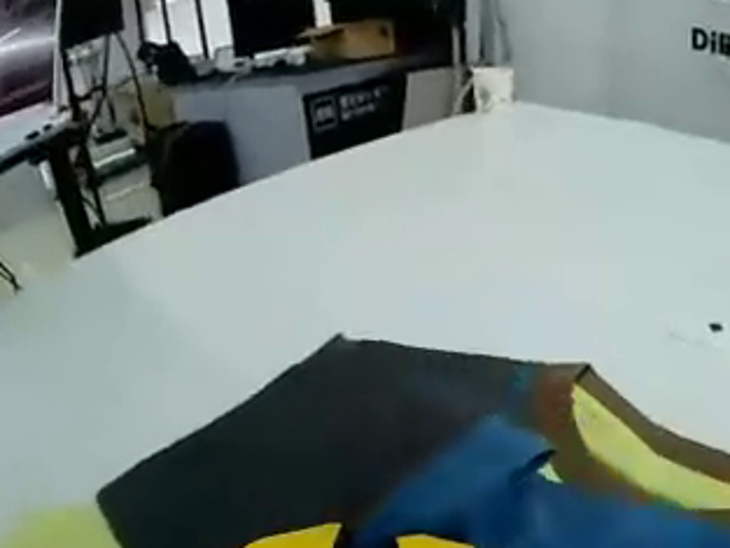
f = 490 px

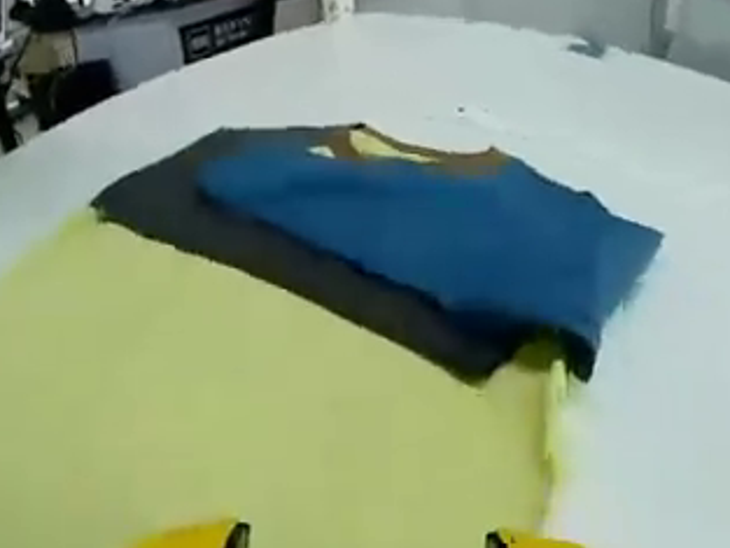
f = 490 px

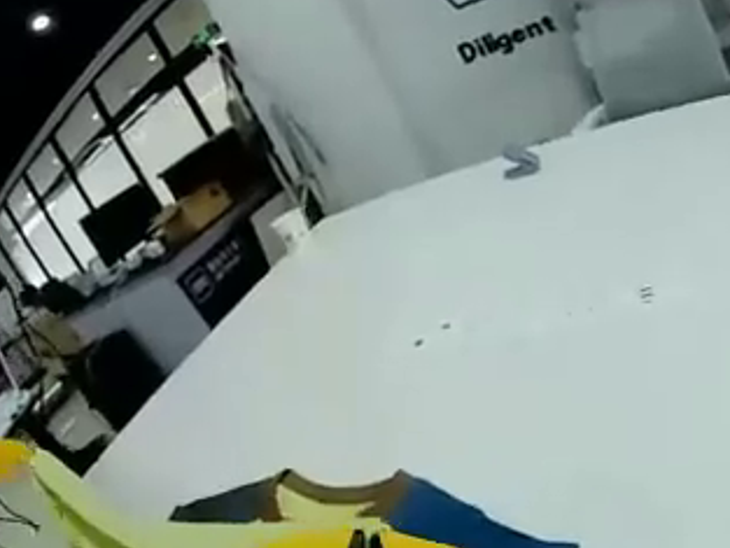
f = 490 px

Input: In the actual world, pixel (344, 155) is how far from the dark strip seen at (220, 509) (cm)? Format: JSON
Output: {"value_cm": 246.1}
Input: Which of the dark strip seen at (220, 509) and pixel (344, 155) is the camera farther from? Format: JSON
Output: {"value": "pixel (344, 155)"}
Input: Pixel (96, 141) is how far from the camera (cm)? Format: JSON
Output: {"value_cm": 421.4}
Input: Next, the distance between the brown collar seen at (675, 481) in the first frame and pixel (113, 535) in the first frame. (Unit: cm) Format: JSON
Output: {"value_cm": 22.8}
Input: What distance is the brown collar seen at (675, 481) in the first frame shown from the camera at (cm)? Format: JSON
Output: {"value_cm": 15.7}
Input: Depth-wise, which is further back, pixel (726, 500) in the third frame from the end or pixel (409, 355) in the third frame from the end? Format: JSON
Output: {"value": "pixel (409, 355) in the third frame from the end"}
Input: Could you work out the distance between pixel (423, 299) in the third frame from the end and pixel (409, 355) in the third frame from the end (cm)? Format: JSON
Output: {"value_cm": 6.6}
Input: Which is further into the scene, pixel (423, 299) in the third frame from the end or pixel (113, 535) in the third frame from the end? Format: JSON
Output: {"value": "pixel (423, 299) in the third frame from the end"}
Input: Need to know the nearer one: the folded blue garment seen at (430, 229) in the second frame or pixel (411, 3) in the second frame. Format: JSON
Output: {"value": "folded blue garment seen at (430, 229) in the second frame"}
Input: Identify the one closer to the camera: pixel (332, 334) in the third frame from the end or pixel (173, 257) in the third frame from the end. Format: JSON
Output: {"value": "pixel (332, 334) in the third frame from the end"}
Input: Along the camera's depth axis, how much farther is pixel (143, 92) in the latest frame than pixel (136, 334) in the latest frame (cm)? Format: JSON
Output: {"value_cm": 126.3}
